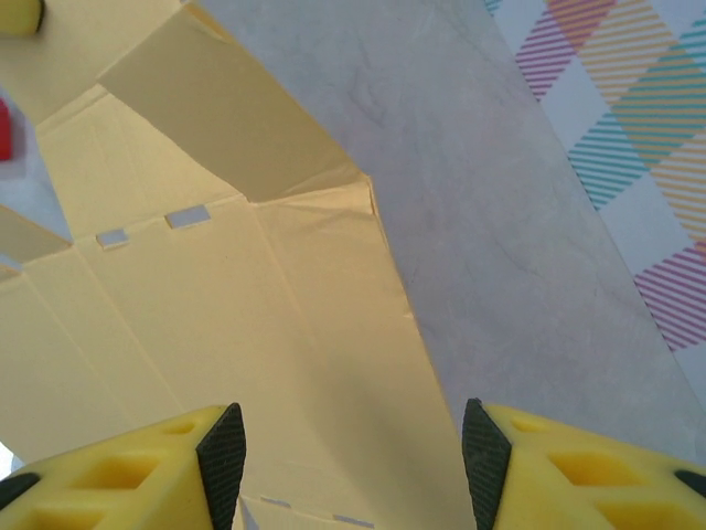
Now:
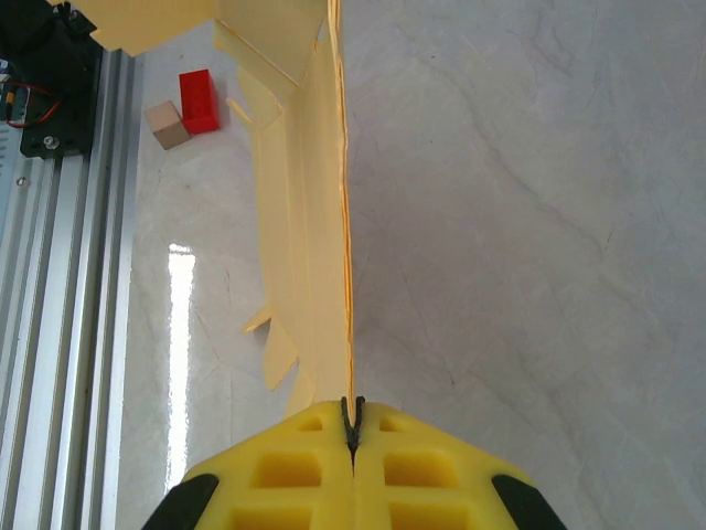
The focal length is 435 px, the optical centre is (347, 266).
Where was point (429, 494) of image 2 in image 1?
on the gripper
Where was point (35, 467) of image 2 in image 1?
out of view
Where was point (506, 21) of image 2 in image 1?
[327, 75]
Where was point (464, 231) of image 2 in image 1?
hidden
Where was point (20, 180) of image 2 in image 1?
out of view
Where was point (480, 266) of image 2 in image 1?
hidden
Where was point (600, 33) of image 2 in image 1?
[408, 93]
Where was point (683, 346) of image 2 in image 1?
[476, 368]
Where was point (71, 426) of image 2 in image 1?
out of view
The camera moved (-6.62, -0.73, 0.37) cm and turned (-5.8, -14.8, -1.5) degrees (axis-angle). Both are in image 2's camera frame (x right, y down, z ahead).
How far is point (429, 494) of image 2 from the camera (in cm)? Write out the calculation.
Same point in image 1: it moves with the camera, so can't triangulate
Estimated depth ≈ 5.8 cm
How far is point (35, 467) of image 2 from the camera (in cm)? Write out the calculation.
Same point in image 1: out of view, so can't triangulate
Estimated depth ≈ 35.1 cm
